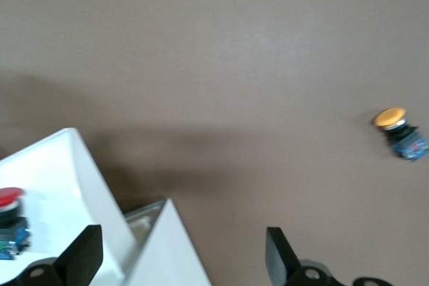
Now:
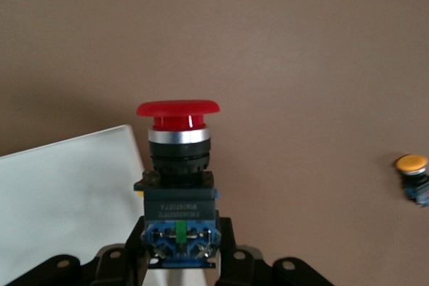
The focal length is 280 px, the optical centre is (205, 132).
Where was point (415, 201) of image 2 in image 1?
[403, 156]
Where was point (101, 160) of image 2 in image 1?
[55, 163]
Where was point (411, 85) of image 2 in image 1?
[372, 36]
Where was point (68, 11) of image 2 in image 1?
[31, 40]
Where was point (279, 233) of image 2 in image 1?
[267, 212]
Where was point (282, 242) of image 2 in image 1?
[272, 220]
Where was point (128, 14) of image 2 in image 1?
[81, 30]
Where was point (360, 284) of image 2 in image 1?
[366, 254]
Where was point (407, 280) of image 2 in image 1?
[419, 243]
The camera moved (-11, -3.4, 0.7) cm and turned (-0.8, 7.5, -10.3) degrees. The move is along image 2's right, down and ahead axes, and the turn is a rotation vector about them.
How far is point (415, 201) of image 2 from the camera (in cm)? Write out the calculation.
In image 1: (403, 156)
Lens distortion: small
With the camera's turn undone = (403, 156) rotated by (0.8, -7.5, 10.3) degrees = (346, 180)
Shift in x = 346 − 415 = -69 px
Pixels from centre = 346 − 205 = 141 px
Depth = (focal length × move right − pixels from centre × move ahead) ÷ shift = (280 × (-11) − 141 × 0.7) ÷ (-69) = (-3080 − 98.7) ÷ (-69) = -3178.7 ÷ (-69) = 46.1 cm
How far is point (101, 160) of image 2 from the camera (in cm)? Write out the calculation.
In image 1: (55, 163)
Lens distortion: small
With the camera's turn undone = (55, 163) rotated by (0.8, -7.5, 10.3) degrees = (1, 128)
Shift in x = 1 − 101 = -100 px
Pixels from centre = 1 − 205 = -204 px
Depth = (focal length × move right − pixels from centre × move ahead) ÷ shift = (280 × (-11) − (-204) × 0.7) ÷ (-100) = (-3080 − (-142.8)) ÷ (-100) = -2937.2 ÷ (-100) = 29.4 cm
